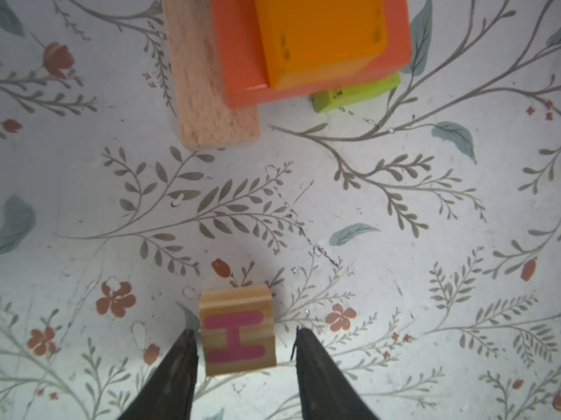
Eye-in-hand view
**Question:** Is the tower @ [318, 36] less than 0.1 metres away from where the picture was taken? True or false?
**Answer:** True.

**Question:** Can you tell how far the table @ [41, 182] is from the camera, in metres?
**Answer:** ~0.084 metres.

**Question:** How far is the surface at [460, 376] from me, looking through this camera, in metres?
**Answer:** ~0.141 metres.

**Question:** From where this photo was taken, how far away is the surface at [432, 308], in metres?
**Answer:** ~0.132 metres.

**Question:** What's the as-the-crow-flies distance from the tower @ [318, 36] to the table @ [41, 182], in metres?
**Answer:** ~0.114 metres.

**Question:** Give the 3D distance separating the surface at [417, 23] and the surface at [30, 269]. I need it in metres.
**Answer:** ~0.195 metres.

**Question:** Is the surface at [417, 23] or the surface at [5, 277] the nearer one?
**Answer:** The surface at [5, 277].

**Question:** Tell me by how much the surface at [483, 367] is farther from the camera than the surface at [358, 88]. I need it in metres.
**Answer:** ~0.049 metres.

